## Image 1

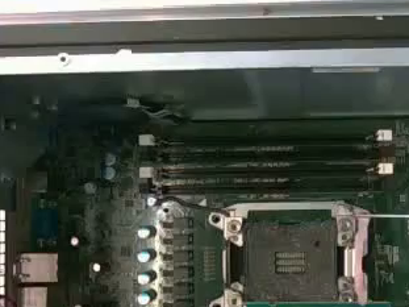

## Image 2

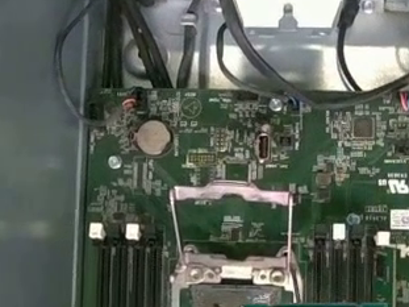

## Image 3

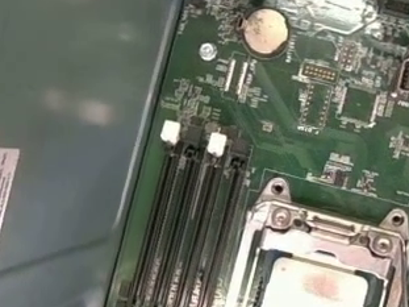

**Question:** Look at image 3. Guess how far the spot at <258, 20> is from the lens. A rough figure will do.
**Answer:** 23cm

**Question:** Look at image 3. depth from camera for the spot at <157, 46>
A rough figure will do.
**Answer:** 23cm

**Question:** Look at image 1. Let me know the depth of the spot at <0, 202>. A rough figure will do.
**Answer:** 32cm

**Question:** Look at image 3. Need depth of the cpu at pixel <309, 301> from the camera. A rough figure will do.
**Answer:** 22cm

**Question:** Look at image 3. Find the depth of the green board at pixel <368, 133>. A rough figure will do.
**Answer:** 23cm

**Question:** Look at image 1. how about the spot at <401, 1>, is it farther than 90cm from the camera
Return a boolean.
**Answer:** false

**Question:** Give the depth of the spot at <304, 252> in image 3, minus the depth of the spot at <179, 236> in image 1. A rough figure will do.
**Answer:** -11cm

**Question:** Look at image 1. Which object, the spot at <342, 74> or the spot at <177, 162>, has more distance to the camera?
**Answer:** the spot at <177, 162>

